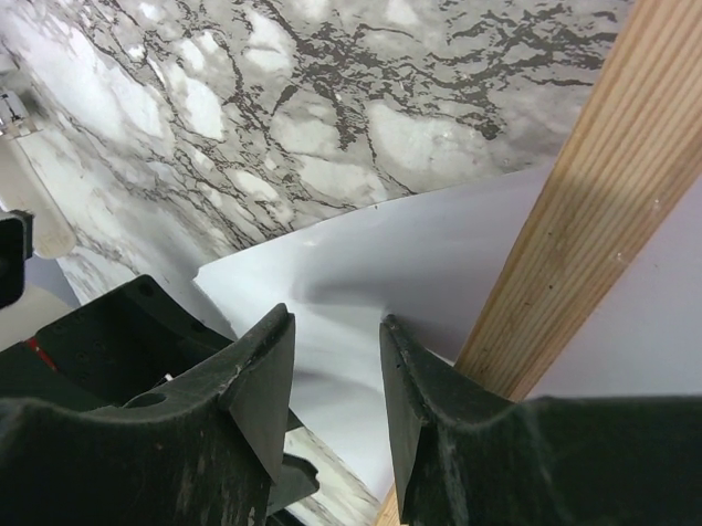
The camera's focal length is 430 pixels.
Tell me which of the point at (250, 197) and the point at (570, 309) is more distant from the lens.
Answer: the point at (250, 197)
whats closer to the camera the point at (359, 210) or the point at (475, 206)
Answer: the point at (475, 206)
is the point at (238, 290) behind the point at (563, 20) depth-wise
Answer: yep
Find the distance between the point at (637, 97) and the camera. Use cm.
Answer: 7.1 cm
I'm wondering how far the point at (475, 206) is from the point at (570, 309). Use cm.
Answer: 3.3 cm
What's the distance between the point at (250, 197) and the point at (238, 290), in cm?
Answer: 6.0 cm
